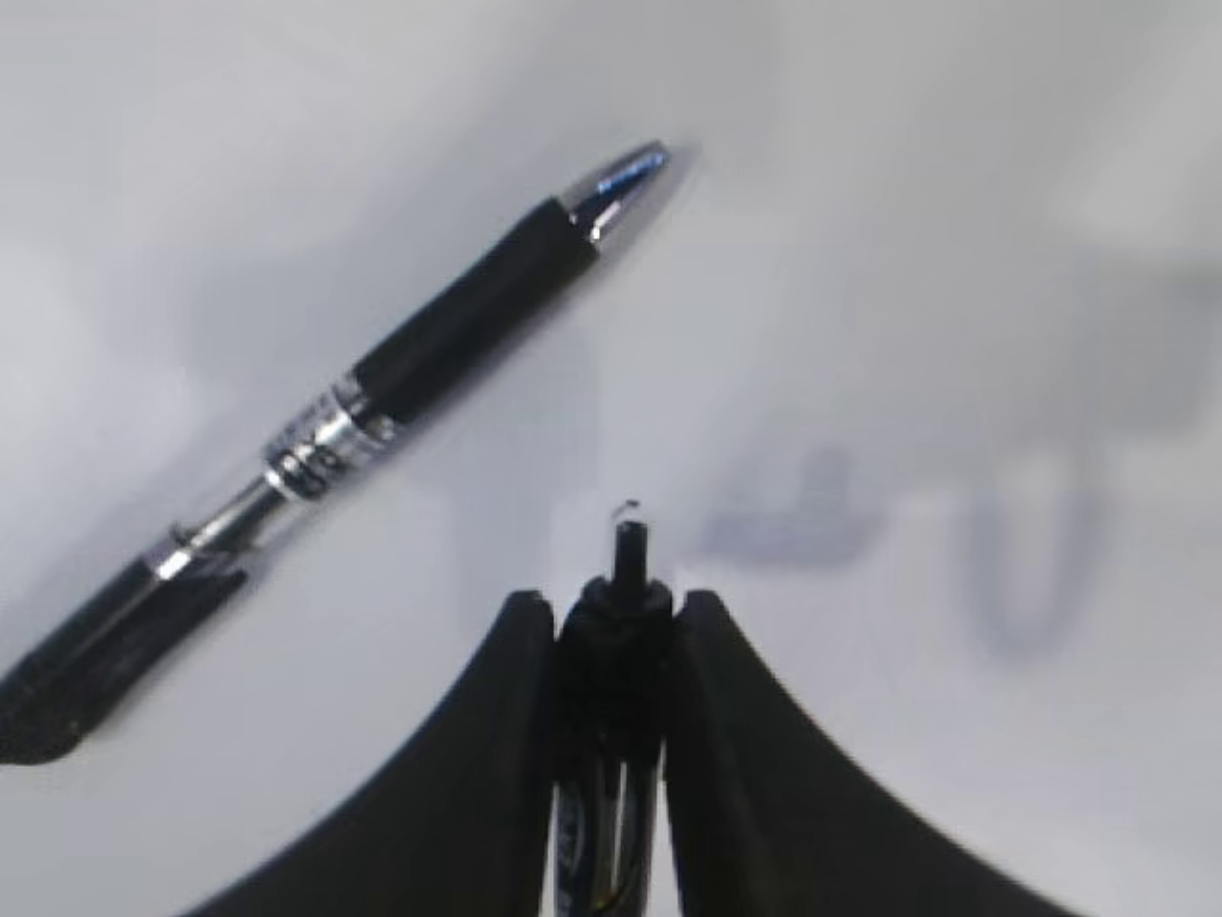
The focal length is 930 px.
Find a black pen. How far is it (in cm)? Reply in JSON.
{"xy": [69, 682], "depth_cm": 14.4}
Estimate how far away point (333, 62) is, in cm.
13.1
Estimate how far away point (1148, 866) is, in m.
0.159
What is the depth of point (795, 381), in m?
0.141
